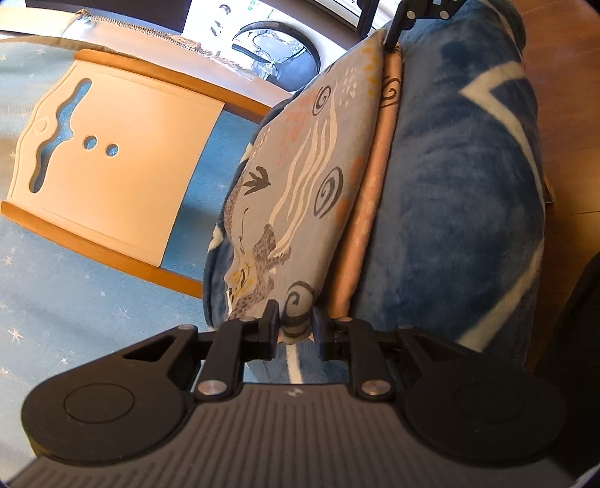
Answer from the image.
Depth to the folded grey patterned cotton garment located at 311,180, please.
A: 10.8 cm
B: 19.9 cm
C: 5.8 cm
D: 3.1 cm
B
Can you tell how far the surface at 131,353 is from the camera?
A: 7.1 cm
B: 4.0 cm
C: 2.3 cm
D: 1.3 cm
A
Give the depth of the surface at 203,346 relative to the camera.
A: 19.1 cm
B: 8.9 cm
B
